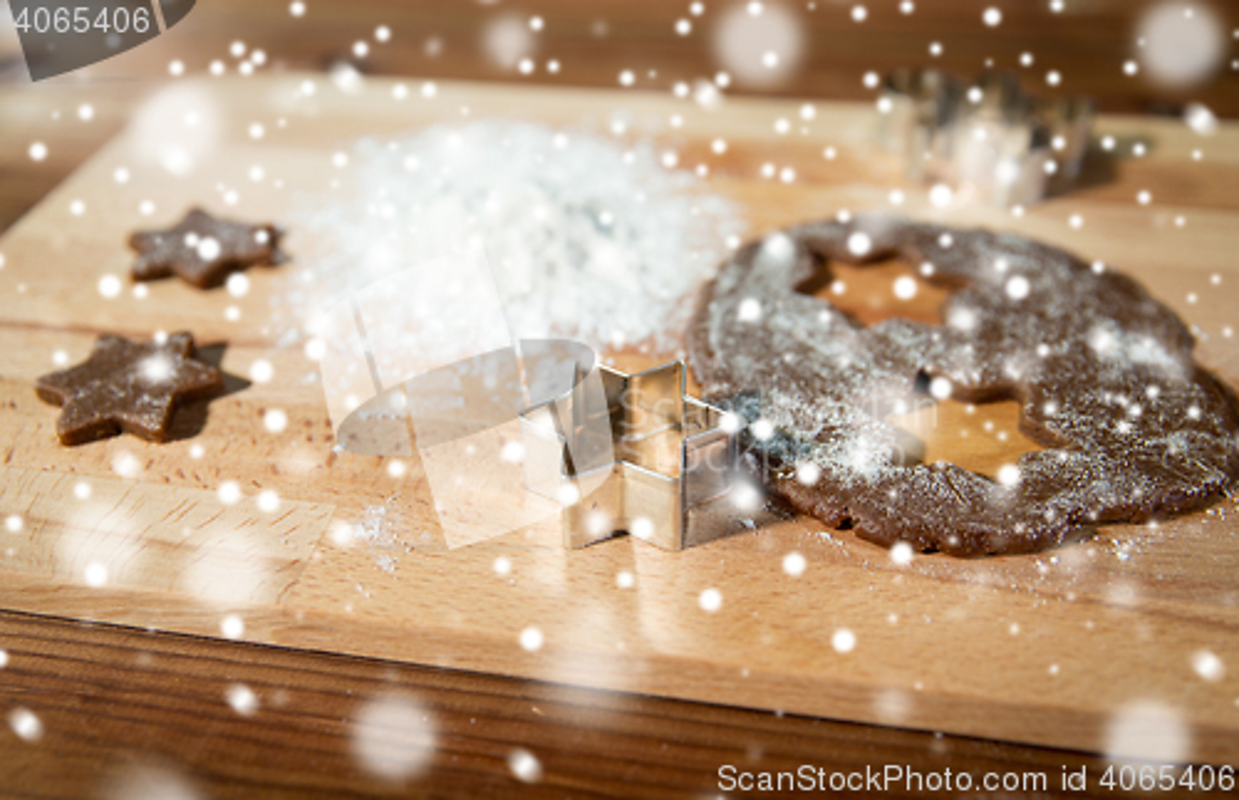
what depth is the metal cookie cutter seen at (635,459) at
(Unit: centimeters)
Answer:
34.6
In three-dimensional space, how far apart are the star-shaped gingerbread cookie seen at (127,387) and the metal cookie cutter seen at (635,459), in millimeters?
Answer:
141
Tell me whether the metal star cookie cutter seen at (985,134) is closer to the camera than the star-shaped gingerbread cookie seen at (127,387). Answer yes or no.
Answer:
no
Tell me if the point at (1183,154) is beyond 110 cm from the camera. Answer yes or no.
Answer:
no
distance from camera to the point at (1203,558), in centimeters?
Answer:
33.0
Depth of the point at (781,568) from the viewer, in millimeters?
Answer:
330
